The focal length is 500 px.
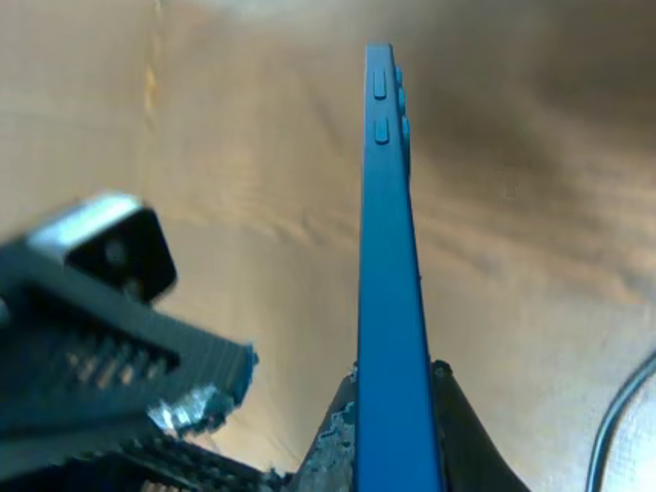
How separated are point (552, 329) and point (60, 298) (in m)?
0.191

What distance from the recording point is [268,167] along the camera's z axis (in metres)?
0.459

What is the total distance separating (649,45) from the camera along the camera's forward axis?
18.3 cm

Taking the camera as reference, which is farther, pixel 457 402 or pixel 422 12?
pixel 422 12

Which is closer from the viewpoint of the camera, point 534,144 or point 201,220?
point 534,144

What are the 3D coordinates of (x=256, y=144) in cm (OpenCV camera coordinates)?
(-6.7, -9.7, 48.1)

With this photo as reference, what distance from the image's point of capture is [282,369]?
426mm

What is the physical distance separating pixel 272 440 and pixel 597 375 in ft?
1.001

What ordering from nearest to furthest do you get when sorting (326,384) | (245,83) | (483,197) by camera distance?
(483,197) → (326,384) → (245,83)

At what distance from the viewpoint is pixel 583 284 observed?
205 millimetres

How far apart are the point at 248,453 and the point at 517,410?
0.312 m

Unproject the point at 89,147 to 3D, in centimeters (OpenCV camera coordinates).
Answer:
(-36.0, -15.1, 79.4)

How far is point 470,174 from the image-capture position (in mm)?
260

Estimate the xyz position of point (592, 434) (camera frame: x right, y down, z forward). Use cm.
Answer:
(11.2, 8.0, 20.0)

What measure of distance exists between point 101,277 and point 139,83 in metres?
0.710

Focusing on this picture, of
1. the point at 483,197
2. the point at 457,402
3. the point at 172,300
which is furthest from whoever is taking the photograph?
the point at 172,300

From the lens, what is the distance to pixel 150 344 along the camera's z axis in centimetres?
11.4

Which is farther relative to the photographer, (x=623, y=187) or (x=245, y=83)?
(x=245, y=83)

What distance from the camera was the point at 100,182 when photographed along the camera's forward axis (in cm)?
80.9

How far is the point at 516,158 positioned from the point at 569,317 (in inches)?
3.17

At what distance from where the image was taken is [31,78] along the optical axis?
0.748m

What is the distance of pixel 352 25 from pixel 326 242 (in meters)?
0.159

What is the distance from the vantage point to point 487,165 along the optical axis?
25.1 centimetres
